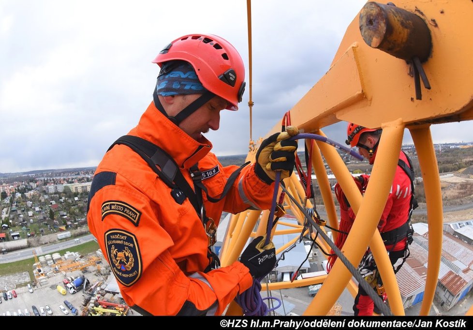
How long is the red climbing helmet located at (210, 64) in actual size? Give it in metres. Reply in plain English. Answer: Tip to tip, the red climbing helmet located at (210, 64) measures about 0.279 metres.
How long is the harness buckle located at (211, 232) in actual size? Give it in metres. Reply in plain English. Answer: Tip to tip, the harness buckle located at (211, 232) measures about 0.097 metres.
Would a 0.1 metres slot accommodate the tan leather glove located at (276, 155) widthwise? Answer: No
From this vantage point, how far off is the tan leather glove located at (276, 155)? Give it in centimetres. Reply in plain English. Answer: The tan leather glove located at (276, 155) sits 98.8 centimetres from the camera.
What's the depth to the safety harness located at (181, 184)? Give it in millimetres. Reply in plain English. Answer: From where the picture was taken, the safety harness located at (181, 184) is about 948 millimetres away.
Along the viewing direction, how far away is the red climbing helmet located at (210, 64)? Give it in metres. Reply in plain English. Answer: The camera sees the red climbing helmet located at (210, 64) at a depth of 0.962 metres.
